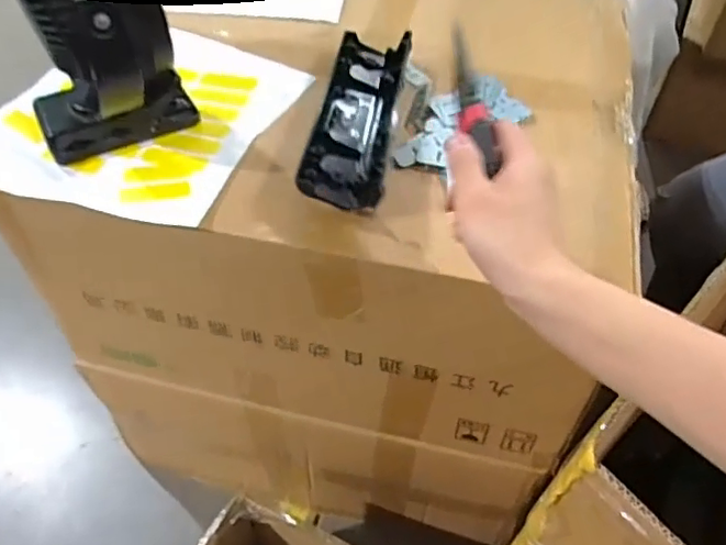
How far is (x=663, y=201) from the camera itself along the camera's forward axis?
2.581ft

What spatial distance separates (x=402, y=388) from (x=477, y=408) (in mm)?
73

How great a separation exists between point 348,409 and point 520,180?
0.361 m

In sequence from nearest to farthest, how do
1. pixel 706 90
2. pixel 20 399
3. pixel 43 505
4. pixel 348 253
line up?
pixel 348 253 → pixel 43 505 → pixel 20 399 → pixel 706 90

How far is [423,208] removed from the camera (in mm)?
514

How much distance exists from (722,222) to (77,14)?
2.240ft

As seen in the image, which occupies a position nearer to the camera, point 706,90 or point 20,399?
point 20,399

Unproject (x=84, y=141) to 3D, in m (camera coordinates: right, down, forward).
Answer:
(-0.237, -0.111, 0.537)

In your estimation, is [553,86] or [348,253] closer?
[348,253]

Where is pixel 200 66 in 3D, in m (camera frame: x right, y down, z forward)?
(-0.166, -0.210, 0.645)

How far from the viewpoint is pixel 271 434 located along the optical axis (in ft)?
2.471

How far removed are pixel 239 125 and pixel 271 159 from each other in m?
0.055

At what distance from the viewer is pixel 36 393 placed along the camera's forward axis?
3.204 feet

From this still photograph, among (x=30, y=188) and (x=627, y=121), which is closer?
(x=30, y=188)

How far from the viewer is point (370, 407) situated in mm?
645

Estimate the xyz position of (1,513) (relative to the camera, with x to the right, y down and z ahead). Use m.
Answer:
(-0.502, 0.335, 0.877)

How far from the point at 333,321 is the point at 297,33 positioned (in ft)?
1.132

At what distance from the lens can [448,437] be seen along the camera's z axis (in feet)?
2.146

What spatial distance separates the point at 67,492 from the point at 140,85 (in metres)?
0.675

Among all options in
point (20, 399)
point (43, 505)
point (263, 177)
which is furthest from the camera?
point (20, 399)

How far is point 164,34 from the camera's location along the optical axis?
0.451 m

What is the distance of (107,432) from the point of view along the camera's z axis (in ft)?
3.086

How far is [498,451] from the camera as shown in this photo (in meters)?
0.652
